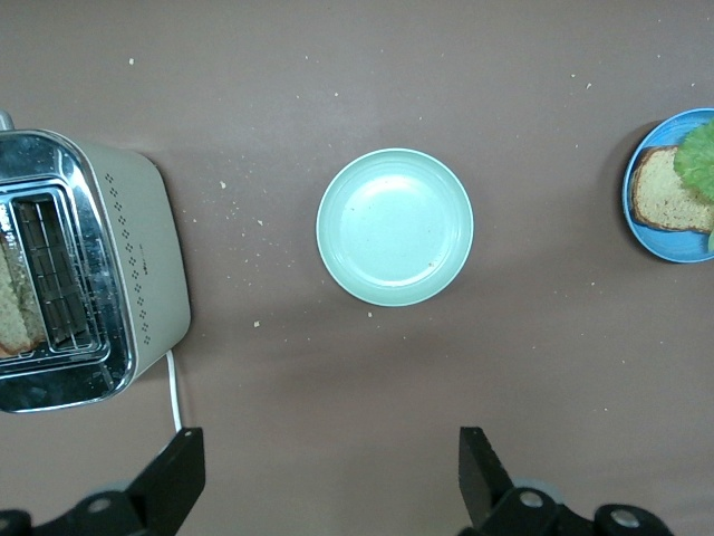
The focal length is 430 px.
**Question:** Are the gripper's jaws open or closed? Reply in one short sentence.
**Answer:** The gripper is open, with its two black fingers spread wide apart.

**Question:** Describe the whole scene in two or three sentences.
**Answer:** A toaster with bread in one slot sits at the left of a grayish-brown surface scattered with crumbs, and an empty mint-colored plate is near the middle. At the right edge, a blue plate holds a slice of bread with some green lettuce. Two black gripper fingers reach in from the bottom.

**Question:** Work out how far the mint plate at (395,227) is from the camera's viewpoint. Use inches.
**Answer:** 22.2 inches

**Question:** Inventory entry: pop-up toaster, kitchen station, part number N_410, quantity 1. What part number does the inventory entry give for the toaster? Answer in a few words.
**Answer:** Part number N_410

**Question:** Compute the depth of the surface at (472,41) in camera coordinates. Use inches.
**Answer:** 21.1 inches

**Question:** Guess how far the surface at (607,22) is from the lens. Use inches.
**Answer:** 21.3 inches

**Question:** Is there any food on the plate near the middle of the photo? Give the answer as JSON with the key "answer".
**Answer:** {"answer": "no"}

